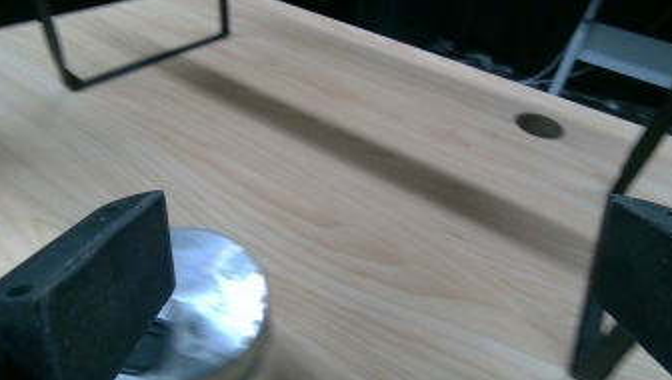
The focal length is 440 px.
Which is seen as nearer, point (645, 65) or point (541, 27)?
point (645, 65)

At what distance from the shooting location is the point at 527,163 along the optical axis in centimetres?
37.9

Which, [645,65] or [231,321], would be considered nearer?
[231,321]

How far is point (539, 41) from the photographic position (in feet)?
6.231

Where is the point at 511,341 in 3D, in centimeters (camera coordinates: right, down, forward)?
(9.8, 8.4, 24.3)

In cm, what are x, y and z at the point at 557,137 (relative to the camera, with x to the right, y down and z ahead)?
(21.6, -5.2, 41.8)

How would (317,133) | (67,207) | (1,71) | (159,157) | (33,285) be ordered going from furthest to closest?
(1,71)
(317,133)
(159,157)
(67,207)
(33,285)

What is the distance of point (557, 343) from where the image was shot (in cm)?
24.4

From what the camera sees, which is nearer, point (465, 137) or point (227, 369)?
point (227, 369)

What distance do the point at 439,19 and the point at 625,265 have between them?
216.3 centimetres

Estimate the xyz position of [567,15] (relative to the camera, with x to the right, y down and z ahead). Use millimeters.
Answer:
(963, -730, 1765)

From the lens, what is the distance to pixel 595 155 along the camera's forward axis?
1.308 ft

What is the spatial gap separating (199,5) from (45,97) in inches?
11.17

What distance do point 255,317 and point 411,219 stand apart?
0.205 m

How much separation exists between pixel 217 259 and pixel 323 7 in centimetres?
160.2

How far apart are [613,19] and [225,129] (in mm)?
1768

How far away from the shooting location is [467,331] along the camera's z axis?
0.246 m

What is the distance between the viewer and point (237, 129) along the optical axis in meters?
0.377

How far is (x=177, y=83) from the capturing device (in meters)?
0.431

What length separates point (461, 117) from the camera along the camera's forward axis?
43.0 cm

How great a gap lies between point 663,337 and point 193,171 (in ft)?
1.005

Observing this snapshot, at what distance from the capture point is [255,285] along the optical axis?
0.127 metres

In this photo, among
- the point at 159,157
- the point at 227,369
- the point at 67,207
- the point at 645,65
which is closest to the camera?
the point at 227,369
